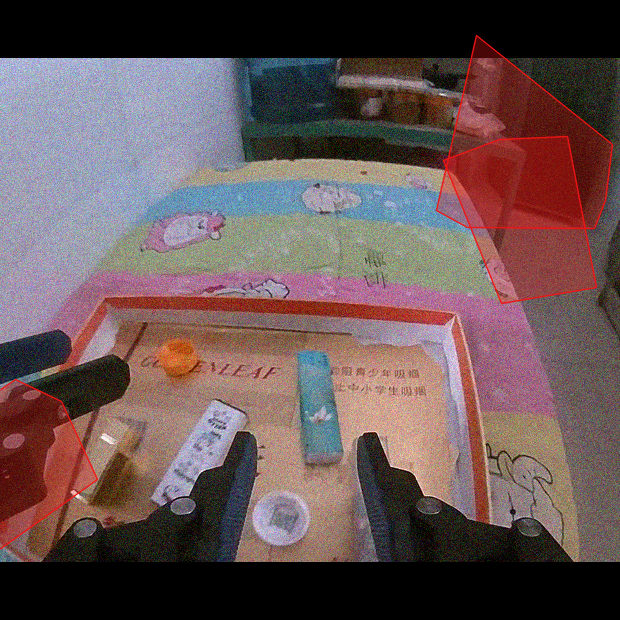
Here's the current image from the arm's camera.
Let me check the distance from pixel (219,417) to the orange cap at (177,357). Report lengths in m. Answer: 0.073 m
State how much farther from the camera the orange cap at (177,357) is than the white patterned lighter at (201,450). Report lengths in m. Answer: 0.062 m
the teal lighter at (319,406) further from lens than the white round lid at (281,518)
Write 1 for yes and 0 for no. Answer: 1
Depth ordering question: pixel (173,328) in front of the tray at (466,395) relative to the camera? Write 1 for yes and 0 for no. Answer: 0
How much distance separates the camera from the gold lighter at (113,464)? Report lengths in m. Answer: 0.170 m
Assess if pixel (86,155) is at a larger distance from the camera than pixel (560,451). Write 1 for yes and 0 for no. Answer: 1
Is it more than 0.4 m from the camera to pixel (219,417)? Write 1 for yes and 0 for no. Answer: 0
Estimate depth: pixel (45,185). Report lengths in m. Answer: 0.282 m
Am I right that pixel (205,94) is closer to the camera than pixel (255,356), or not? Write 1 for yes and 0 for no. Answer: 0
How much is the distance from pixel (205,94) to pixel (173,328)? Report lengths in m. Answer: 0.625 m
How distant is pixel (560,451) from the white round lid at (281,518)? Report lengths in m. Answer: 0.199 m
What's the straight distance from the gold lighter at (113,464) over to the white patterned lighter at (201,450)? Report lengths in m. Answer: 0.062 m
